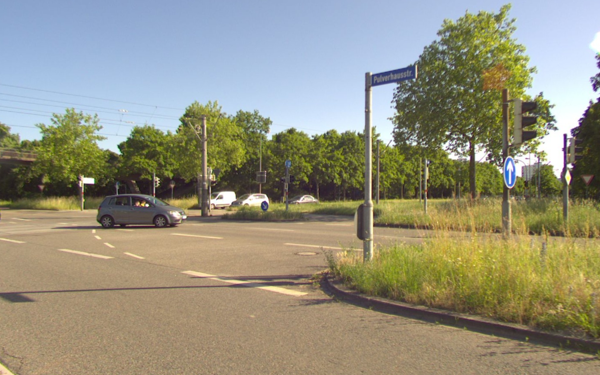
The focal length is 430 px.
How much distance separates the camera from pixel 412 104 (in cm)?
2993

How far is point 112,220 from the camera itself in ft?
66.0

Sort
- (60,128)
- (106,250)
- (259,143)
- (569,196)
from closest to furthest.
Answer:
(106,250) < (569,196) < (60,128) < (259,143)

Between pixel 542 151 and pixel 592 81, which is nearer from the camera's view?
pixel 542 151

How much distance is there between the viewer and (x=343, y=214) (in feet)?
101

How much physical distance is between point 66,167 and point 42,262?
38.8m

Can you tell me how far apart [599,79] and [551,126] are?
257 inches

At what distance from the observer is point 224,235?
1651 centimetres

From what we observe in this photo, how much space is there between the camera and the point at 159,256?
35.2 feet

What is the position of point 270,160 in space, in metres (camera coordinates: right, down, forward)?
(-4.13, -3.66, 60.76)

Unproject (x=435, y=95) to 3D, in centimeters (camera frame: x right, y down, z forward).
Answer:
(844, -558, 2693)

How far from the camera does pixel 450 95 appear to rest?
2663cm

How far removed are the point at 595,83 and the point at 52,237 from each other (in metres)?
36.2

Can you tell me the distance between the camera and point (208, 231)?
18336mm

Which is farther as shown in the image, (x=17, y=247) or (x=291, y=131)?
(x=291, y=131)

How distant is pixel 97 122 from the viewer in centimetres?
4962

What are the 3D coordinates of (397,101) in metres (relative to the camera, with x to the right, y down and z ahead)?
(6.53, -5.62, 28.87)

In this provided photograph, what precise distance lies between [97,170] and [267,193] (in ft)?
106

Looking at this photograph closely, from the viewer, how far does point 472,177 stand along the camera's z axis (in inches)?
1142

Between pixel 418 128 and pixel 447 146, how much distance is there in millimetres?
2829

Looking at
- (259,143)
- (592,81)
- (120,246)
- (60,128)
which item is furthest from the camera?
(259,143)

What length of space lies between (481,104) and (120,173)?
1885 inches

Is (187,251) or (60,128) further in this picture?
(60,128)
